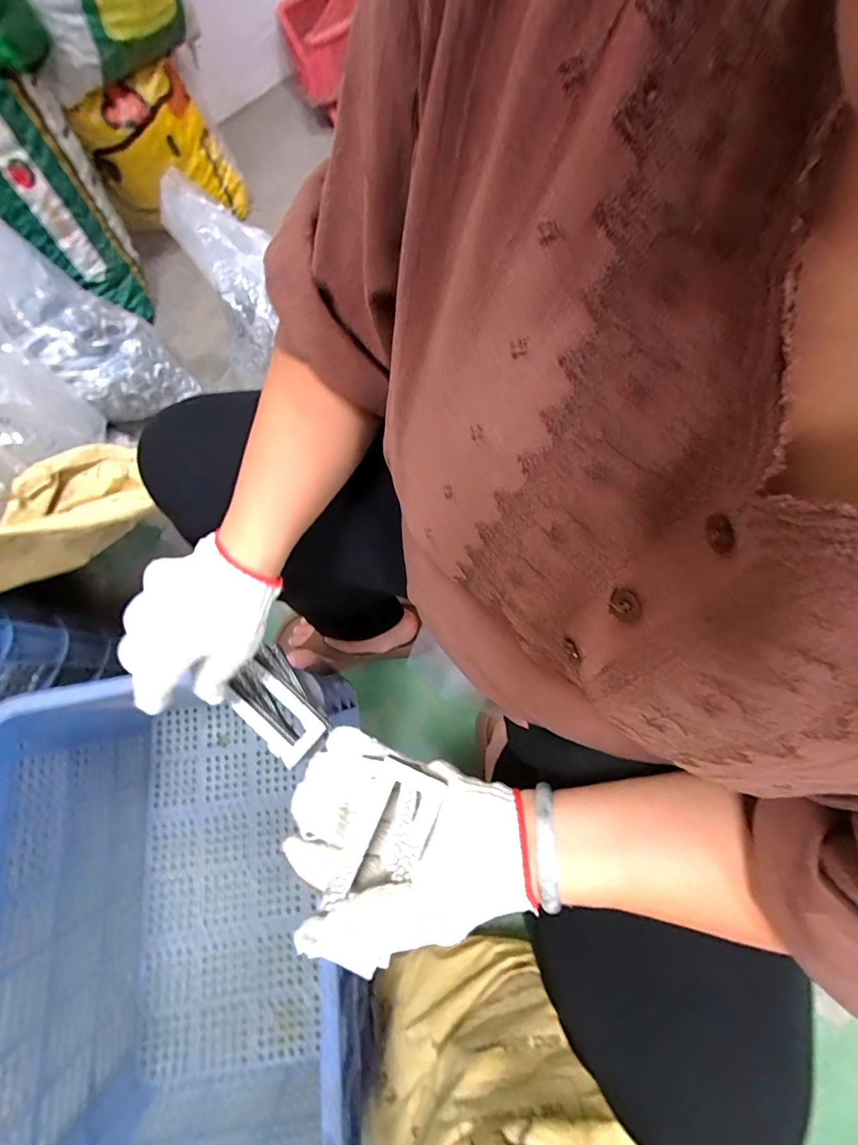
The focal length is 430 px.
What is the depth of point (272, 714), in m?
0.37
